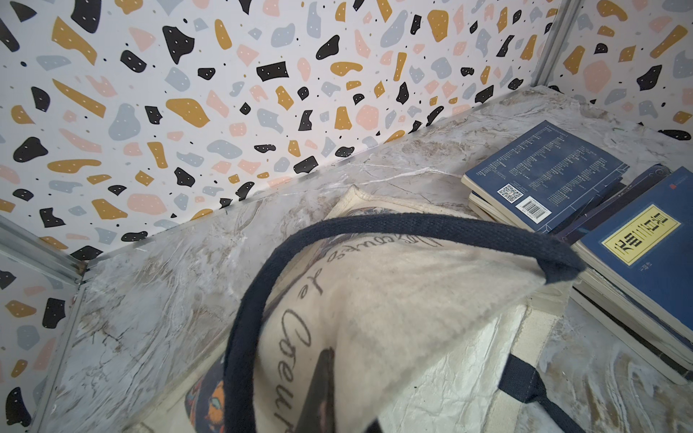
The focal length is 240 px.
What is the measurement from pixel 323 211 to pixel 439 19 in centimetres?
41.9

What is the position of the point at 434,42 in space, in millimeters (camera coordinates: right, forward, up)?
(190, 501, 355)

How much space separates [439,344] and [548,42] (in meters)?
0.846

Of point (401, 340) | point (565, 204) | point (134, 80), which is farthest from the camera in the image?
point (134, 80)

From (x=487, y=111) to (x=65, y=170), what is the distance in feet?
2.795

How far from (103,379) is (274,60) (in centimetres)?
52.7

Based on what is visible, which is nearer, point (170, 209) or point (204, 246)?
point (204, 246)

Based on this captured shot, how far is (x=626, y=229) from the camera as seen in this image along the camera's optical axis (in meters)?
0.277

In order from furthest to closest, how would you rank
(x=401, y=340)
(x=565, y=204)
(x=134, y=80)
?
1. (x=134, y=80)
2. (x=565, y=204)
3. (x=401, y=340)

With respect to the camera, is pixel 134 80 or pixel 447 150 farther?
pixel 447 150

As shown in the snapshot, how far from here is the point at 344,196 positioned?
456 mm

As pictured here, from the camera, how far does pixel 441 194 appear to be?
1.502 feet

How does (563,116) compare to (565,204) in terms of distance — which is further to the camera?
(563,116)

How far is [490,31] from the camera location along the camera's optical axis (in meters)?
0.529

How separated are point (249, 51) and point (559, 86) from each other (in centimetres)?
76.2

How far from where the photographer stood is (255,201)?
52.3 cm

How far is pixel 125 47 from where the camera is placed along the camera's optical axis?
13.36 inches

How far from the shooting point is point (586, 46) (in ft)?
1.837

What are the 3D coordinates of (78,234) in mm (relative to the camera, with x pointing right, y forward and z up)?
(-512, 468, -13)

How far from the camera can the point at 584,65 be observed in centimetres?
57.6

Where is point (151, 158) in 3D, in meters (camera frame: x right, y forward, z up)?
(-0.346, 0.437, 0.114)

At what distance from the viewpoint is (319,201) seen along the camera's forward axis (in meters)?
0.493

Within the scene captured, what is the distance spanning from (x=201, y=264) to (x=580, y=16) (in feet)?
3.123
